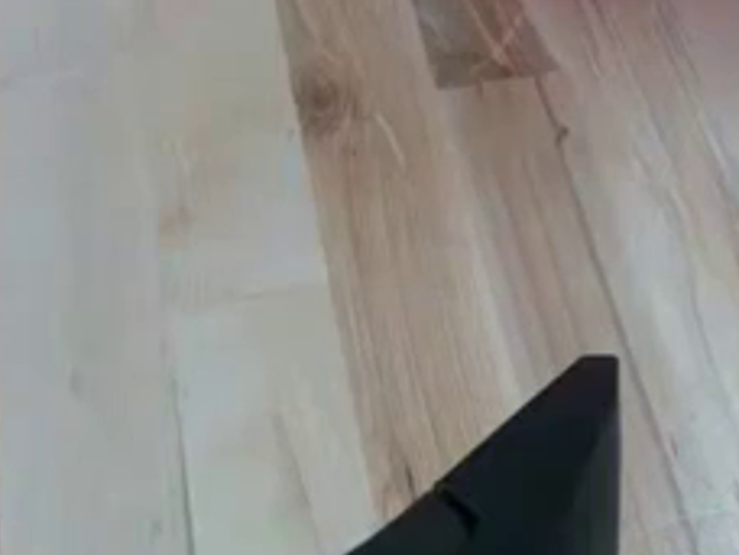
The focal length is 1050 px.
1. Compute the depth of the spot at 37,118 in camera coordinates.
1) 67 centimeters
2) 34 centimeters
2)
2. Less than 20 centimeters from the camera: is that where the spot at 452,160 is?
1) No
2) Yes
1)
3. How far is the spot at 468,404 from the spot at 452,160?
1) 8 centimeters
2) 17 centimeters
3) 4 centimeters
1)
